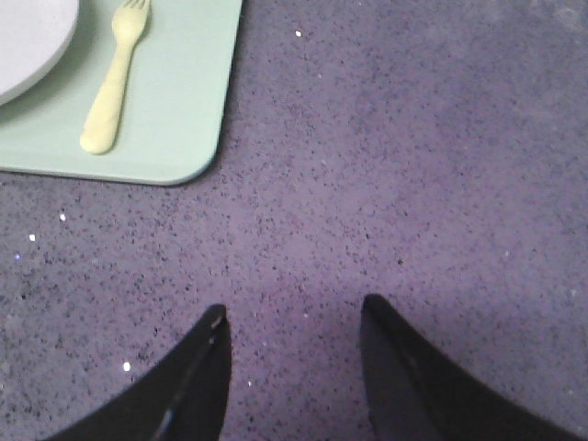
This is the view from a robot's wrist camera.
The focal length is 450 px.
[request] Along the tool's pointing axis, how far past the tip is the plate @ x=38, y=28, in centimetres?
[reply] 29.1 centimetres.
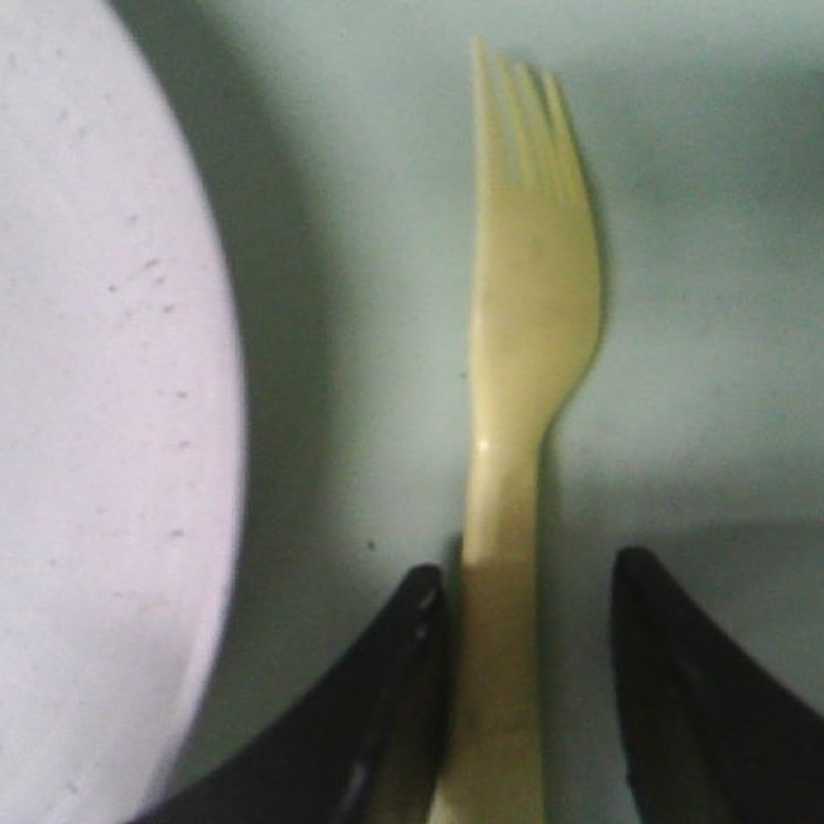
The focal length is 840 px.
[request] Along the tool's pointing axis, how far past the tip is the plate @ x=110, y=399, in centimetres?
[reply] 2.3 centimetres.
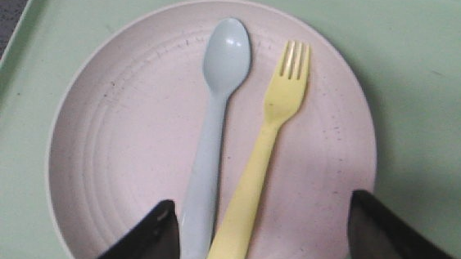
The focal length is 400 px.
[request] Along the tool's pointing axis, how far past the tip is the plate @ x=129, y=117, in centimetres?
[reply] 15.9 centimetres.
